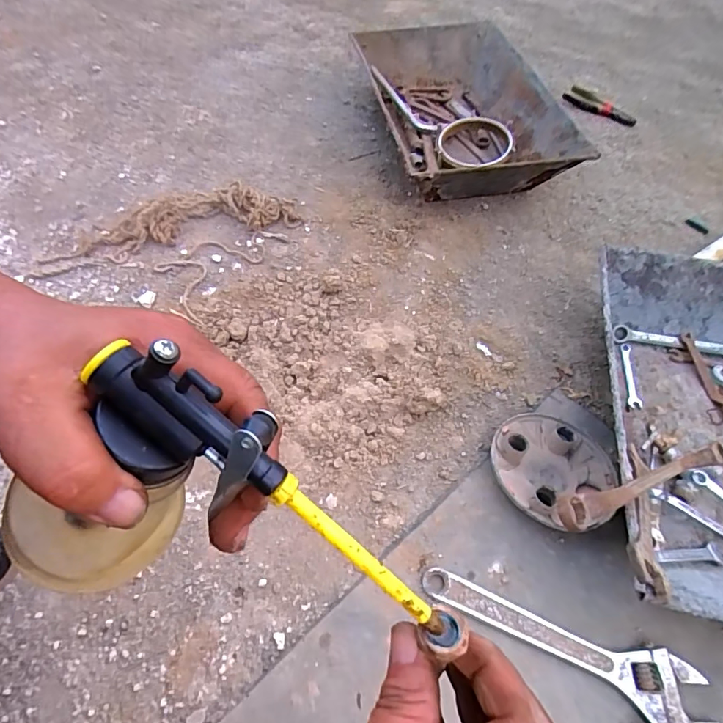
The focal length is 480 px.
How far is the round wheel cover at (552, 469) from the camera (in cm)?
58.1
